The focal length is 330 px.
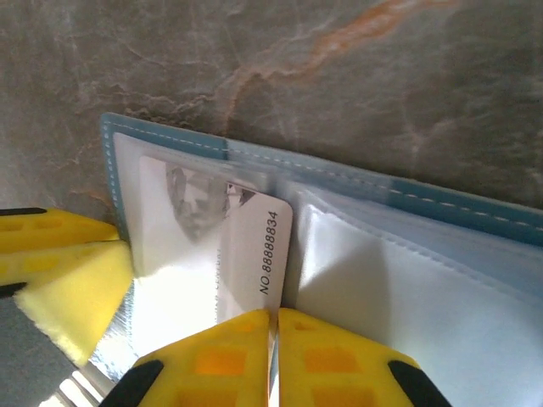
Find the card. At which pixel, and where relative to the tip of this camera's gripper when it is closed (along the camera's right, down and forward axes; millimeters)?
[254,246], offset (-6, -23, -5)

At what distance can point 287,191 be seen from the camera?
0.080 metres

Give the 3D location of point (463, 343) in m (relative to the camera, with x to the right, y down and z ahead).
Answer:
(0.038, 0.029, 0.066)

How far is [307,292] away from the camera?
0.278ft

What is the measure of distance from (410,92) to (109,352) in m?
0.190

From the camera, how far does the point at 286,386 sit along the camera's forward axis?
0.057 m

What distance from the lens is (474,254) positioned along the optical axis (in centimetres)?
6.2

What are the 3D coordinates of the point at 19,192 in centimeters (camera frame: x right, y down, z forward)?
(-15.2, -0.5, 19.6)

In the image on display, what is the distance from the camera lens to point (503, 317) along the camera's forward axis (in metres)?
0.061

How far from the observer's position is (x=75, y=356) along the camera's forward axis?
10.7 centimetres

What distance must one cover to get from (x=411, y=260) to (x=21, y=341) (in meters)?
0.109

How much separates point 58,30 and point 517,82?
156 mm

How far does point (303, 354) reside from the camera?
68 mm

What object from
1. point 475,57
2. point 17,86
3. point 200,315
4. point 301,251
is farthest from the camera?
point 17,86

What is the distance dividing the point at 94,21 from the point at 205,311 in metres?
0.109

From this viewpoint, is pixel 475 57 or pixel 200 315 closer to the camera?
pixel 475 57

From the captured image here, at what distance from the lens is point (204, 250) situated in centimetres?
10.0

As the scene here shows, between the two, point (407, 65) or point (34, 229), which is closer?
point (407, 65)
